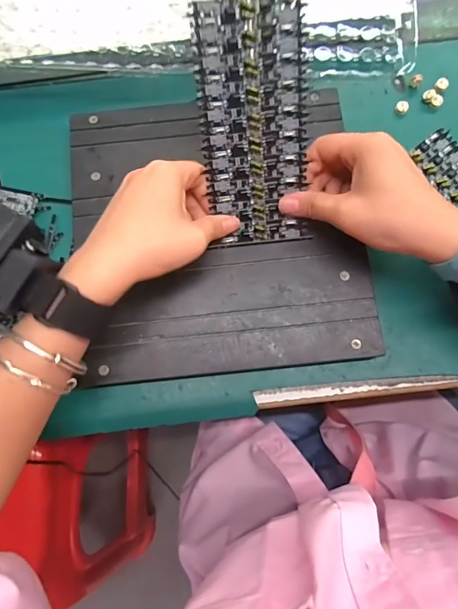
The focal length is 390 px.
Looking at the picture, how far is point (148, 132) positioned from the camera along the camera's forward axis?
33.0 centimetres

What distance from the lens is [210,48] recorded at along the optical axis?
0.827 feet

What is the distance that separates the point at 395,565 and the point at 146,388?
0.632ft

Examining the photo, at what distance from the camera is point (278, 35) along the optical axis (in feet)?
0.82

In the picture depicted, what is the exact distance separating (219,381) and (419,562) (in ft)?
0.54

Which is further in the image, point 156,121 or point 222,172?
point 156,121

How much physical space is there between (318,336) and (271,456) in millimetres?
164

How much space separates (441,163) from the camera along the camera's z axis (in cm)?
33.2

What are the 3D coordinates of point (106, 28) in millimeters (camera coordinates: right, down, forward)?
(-102, -230, 323)

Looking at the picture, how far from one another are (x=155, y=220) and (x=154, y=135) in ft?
0.43

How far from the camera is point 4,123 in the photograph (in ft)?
1.12

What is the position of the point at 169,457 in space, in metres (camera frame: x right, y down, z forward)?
(-0.143, 0.367, 0.945)

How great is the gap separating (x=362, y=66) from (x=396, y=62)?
1.17 inches

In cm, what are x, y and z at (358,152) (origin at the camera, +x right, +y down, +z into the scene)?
(8.4, -9.9, 25.6)

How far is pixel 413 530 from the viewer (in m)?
0.26

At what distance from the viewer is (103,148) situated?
0.33 meters

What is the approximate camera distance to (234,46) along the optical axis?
252mm

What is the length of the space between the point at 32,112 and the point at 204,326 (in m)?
0.25

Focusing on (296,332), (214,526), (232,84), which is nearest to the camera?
(232,84)

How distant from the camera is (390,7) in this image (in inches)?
13.01

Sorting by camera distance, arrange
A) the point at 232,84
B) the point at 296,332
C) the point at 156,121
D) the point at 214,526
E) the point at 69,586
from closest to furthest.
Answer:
the point at 232,84 < the point at 296,332 < the point at 156,121 < the point at 214,526 < the point at 69,586

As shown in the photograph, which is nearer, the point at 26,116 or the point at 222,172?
the point at 222,172

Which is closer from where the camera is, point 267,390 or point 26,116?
point 267,390
